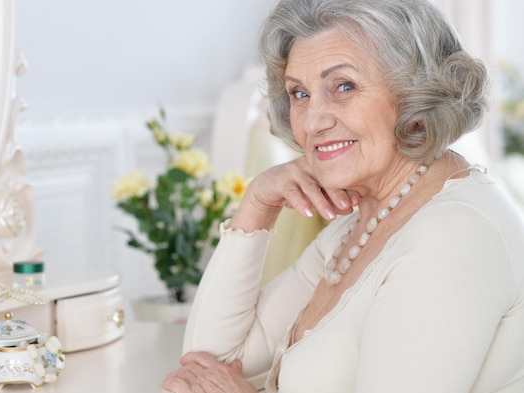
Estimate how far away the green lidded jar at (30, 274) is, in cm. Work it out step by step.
Edge pixels: (13, 274), (44, 274)
Actual size: about 5.5 cm
Size in the image = 44 - 13 = 31 px
Focal length: about 960 px
Distance = focal length * actual size / size in the image = 960 * 5.5 / 31 = 170.3 cm
